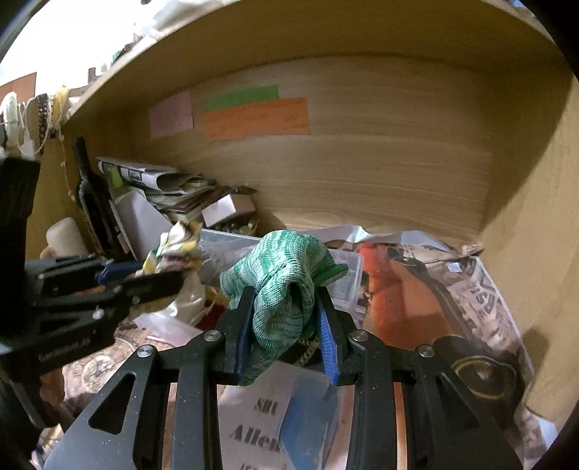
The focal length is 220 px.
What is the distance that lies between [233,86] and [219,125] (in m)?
0.083

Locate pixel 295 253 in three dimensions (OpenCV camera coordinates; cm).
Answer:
(0.5, 0.6, 9.6)

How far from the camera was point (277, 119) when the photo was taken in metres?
0.330

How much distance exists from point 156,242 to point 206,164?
18.5cm

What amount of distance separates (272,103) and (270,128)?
45 mm

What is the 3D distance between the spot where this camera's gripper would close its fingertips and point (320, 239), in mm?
264

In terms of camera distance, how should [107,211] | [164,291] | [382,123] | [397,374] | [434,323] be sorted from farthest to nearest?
1. [107,211]
2. [382,123]
3. [434,323]
4. [164,291]
5. [397,374]

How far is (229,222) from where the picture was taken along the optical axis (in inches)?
15.28

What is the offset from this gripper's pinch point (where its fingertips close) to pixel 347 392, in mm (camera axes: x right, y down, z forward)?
(58, 107, 40)

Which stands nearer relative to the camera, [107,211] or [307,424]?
[307,424]

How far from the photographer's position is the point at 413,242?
343mm

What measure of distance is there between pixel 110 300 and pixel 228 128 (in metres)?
0.366

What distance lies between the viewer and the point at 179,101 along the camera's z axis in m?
0.363

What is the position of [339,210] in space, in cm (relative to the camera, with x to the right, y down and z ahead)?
(9.5, -5.1, 37.3)

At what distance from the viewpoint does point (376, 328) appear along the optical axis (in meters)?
0.232

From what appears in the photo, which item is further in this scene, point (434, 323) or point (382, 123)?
point (382, 123)

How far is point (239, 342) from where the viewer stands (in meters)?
0.071

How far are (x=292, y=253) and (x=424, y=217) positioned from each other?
1.059ft

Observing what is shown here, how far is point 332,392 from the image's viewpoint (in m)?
0.171

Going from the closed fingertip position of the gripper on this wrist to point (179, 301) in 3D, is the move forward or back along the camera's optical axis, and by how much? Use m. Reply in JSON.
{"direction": "forward", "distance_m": 0.069}

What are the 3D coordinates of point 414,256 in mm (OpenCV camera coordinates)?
(234, 30, 353)

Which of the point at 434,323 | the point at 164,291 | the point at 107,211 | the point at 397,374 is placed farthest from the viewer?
the point at 107,211

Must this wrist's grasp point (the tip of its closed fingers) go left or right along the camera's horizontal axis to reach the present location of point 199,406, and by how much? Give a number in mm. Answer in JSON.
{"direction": "left", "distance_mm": 23}

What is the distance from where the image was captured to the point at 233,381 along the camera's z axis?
0.202 ft

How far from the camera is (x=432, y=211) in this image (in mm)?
308

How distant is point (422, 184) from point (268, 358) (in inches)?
13.23

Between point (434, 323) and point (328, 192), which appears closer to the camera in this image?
point (434, 323)
